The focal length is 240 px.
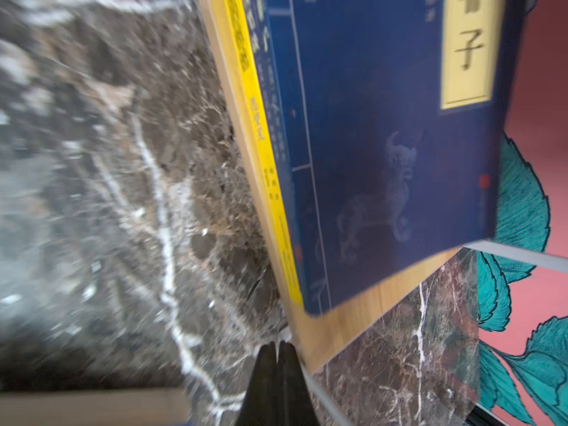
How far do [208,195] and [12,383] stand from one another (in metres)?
0.127

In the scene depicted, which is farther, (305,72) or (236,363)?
(236,363)

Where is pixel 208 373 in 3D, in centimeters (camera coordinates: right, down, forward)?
(-5.3, 10.4, 16.0)

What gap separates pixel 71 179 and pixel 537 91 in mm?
401

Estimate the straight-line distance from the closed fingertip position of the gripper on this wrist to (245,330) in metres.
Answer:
0.086

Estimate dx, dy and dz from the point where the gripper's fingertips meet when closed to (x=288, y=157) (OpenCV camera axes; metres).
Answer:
(0.007, -0.073, 0.001)

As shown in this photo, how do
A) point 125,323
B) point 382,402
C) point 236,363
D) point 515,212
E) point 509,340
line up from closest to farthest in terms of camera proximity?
point 125,323 < point 236,363 < point 382,402 < point 515,212 < point 509,340

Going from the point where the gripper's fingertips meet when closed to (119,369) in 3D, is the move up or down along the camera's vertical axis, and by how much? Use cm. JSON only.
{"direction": "down", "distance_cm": 3.1}

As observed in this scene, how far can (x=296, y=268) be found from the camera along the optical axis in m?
0.107

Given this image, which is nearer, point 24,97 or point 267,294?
point 24,97

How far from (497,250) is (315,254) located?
21.5 centimetres

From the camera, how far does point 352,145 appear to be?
0.342 feet

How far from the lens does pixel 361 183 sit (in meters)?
0.110

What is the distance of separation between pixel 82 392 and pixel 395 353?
295mm

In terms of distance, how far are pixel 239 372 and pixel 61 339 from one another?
11.2 centimetres

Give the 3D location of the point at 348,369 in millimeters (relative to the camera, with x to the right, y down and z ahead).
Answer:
(64, 148, 240)

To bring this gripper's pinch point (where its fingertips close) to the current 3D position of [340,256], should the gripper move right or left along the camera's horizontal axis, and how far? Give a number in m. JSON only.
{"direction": "right", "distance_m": 0.031}

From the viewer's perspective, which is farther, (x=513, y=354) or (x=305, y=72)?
(x=513, y=354)

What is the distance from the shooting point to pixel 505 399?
1.410 feet

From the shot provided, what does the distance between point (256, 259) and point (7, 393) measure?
0.139 meters

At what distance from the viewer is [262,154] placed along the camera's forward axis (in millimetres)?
109

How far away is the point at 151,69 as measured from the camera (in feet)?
0.399

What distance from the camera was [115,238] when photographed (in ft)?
0.401

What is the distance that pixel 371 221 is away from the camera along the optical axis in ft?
0.381

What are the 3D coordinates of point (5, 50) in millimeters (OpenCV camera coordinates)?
(-114, -62, 95)

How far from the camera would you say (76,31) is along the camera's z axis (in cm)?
10.5

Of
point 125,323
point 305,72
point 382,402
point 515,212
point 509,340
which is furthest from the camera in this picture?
point 509,340
